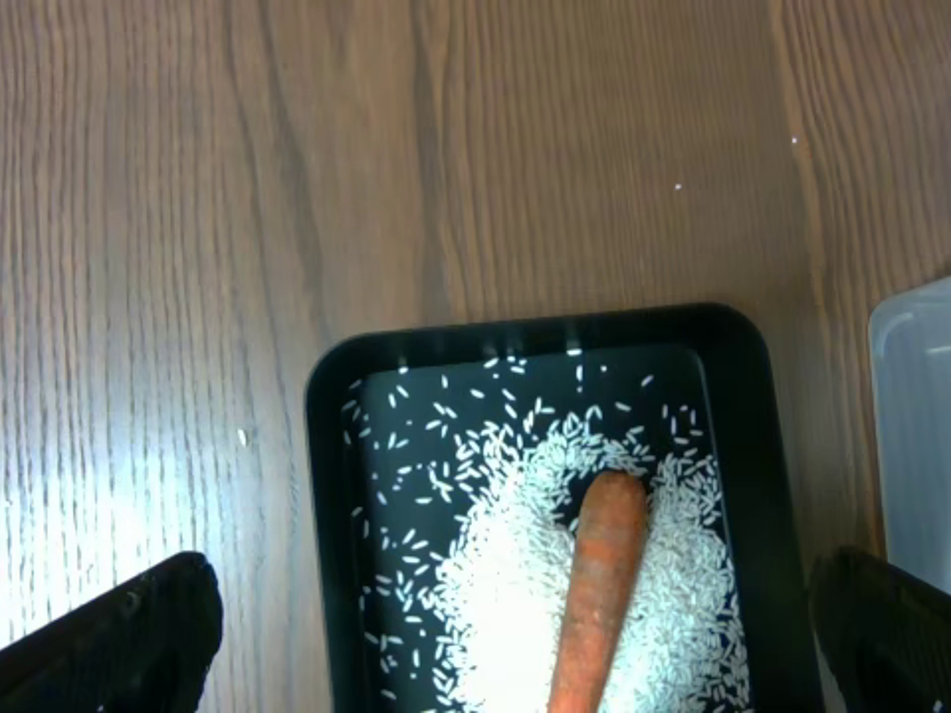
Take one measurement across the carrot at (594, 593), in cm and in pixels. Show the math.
True size ~ 2.5 cm
Edge pixels: (569, 589), (628, 599)
Size in pixels = sqrt((628 - 569)**2 + (599 - 589)**2) = 60 px
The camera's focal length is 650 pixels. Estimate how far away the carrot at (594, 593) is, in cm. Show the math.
Distance from the camera = focal length * true size / size in pixels = 650 * 2.5 / 60 = 27.1 cm
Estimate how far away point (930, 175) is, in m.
0.347
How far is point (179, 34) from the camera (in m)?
0.285
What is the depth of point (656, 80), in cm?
32.4
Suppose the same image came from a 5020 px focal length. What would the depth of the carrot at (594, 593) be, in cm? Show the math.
Distance from the camera = focal length * true size / size in pixels = 5020 * 2.5 / 60 = 209.2 cm
